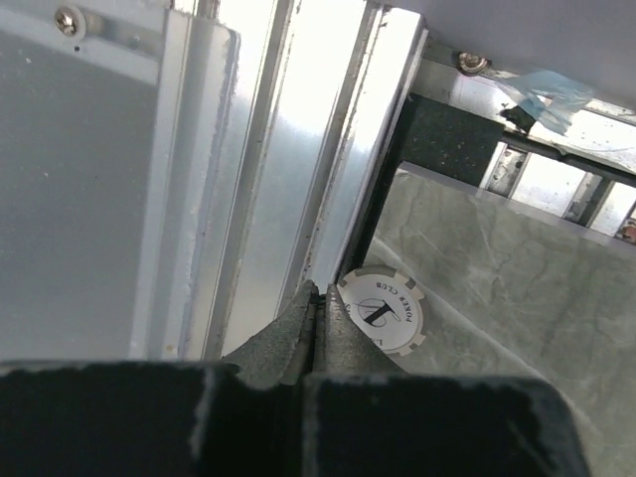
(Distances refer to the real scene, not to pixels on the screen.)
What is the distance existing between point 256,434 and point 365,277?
0.123m

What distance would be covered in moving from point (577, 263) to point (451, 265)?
4.2cm

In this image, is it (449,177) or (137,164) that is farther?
(137,164)

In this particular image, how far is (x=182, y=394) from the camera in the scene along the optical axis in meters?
0.033

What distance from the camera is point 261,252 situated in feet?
0.588

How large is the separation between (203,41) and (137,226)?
0.277ft

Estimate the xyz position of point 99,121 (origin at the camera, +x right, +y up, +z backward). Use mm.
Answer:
(-91, 49, -182)

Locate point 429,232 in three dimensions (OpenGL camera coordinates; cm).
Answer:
(4.1, 0.2, -15.4)

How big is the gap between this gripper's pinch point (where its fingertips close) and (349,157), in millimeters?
49

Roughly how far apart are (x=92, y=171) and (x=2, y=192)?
5.9 centimetres

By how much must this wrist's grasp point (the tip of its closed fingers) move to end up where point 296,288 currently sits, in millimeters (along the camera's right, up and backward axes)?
(-10, -3, -30)

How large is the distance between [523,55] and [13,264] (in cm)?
25.6

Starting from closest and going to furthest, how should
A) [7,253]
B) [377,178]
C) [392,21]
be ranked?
1. [392,21]
2. [377,178]
3. [7,253]

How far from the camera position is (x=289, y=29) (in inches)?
5.80

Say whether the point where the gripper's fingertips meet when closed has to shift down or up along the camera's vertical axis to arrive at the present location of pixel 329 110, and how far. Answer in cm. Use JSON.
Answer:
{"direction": "up", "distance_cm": 6.3}

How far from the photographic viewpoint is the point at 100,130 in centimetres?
18.4

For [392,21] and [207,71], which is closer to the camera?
[392,21]

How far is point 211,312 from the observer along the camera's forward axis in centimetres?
19.8

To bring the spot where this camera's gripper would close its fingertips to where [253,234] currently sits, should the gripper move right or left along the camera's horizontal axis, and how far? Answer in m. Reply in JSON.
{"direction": "left", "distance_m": 0.028}

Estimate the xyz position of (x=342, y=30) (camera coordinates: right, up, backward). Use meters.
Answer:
(0.008, 0.069, -0.142)

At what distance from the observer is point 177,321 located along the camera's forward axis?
8.04 inches

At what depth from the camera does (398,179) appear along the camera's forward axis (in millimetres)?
152

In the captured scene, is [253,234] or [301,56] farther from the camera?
[253,234]

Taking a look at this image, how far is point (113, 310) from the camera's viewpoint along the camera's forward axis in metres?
0.215

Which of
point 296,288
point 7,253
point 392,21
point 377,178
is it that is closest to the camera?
point 392,21

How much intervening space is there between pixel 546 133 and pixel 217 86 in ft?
0.436

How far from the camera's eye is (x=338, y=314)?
11.1 centimetres
